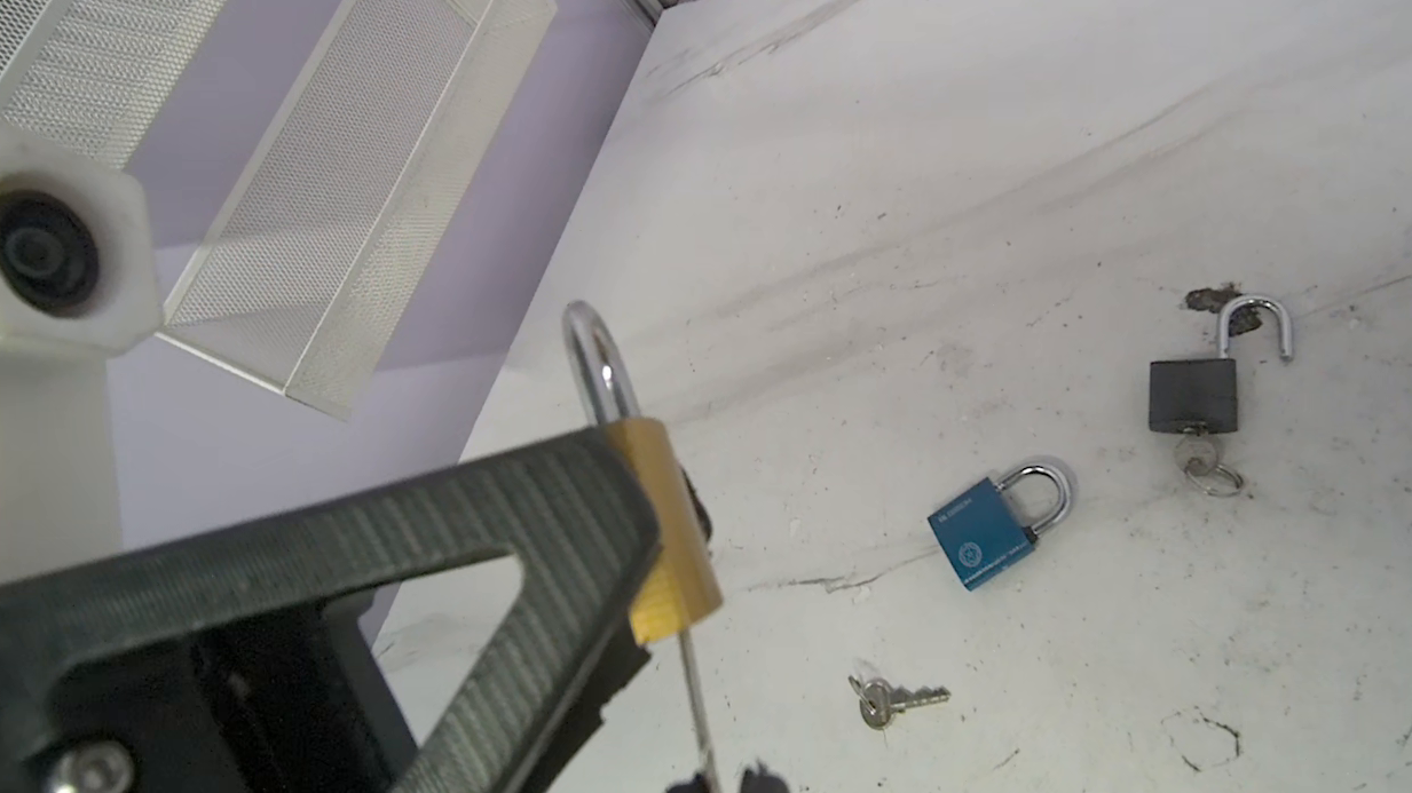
Prompt: How far apart, point to point, are the blue padlock at 987,540 and the key at 888,698? In meters, please. Just the number.
Response: 0.083

Prompt: What's the end-to-end length of the blue padlock at 987,540? In meters, please. Just the number.
Response: 0.065

Prompt: What's the range from the camera to the blue padlock at 987,540? In meters, please. Just the number.
Response: 0.347

Prompt: For this image, determine the depth of the key at 888,698. In meters, please. Just the number.
Response: 0.358

